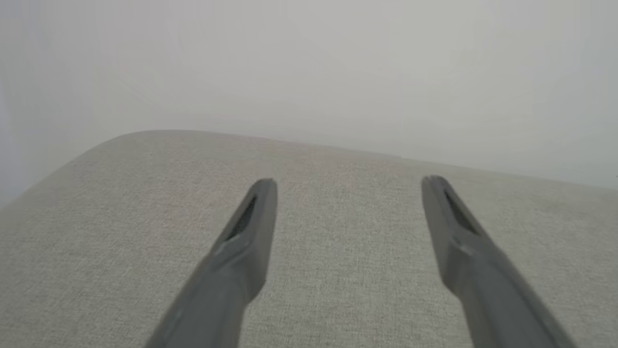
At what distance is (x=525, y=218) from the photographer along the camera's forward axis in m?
0.337

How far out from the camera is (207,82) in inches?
24.49

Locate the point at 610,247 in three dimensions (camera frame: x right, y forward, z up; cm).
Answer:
(26.8, 30.1, -6.8)

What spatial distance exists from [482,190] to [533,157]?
0.347 m

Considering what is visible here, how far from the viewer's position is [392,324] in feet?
0.831

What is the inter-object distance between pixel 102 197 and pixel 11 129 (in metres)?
0.535

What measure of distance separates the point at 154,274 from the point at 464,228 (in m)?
0.266

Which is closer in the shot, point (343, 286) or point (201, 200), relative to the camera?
point (343, 286)

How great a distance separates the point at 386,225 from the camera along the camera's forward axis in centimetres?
33.1

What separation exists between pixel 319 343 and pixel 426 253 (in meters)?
0.115

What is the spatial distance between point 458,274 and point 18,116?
867mm

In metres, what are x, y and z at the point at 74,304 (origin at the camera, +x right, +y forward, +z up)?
(-0.158, 0.273, -0.088)

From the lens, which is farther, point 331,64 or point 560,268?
point 331,64

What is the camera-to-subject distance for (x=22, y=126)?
2.384ft

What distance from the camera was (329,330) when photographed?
0.824ft

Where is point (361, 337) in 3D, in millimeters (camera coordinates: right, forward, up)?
(35, 247, -106)

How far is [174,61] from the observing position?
61.0cm

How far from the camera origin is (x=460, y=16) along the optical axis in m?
0.520

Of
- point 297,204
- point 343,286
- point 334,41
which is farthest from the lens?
point 334,41

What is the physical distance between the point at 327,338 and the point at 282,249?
8.3cm

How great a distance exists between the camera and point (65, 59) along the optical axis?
0.637 m

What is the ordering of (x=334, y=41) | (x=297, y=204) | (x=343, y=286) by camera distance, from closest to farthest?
(x=343, y=286) → (x=297, y=204) → (x=334, y=41)

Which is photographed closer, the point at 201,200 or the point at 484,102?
the point at 201,200
